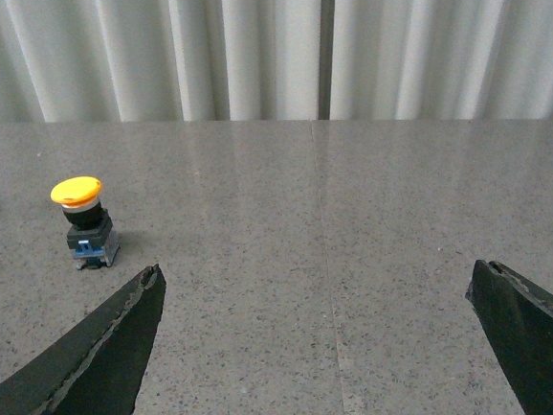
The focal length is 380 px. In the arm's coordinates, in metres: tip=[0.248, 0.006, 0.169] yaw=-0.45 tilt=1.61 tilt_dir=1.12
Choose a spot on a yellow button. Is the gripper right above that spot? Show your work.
Yellow button: at (77, 192)
Going straight down, the gripper lands: below the picture
Offset right in the picture ≈ -0.174 m
Offset up in the picture ≈ 0.194 m
Picture right, in the arm's axes = (cos(yaw), sin(yaw)) = (cos(-0.45), sin(-0.45)) = (0.900, -0.435)
Picture up, in the arm's axes = (-sin(yaw), cos(yaw)) = (0.435, 0.900)
Move = offset right × picture right + offset up × picture up = -0.174 × (0.900, -0.435) + 0.194 × (0.435, 0.900) = (-0.072, 0.250) m
Goal = tip + move = (0.248, 0.006) + (-0.072, 0.250) = (0.176, 0.256) m
Length of the move = √((-0.072)² + 0.250²) = 0.260 m
Lined up (within 0.02 m)? 0.260 ≥ 0.02, so no
